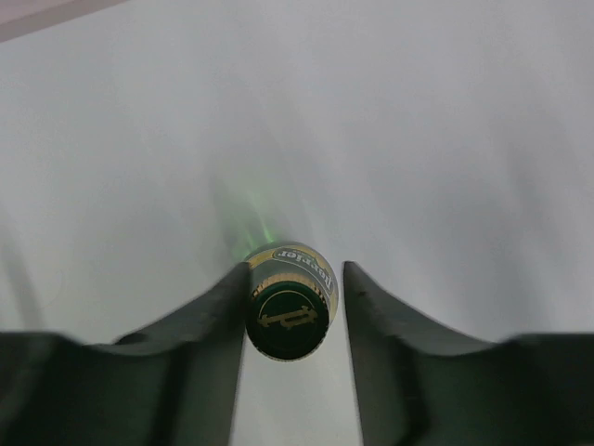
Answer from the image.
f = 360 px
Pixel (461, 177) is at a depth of 31.3 centimeters.
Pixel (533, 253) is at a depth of 30.9 centimeters.
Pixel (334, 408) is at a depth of 28.8 centimeters.
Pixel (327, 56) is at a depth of 32.1 centimeters.
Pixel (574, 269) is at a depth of 30.9 centimeters.
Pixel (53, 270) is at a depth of 29.1 centimeters.
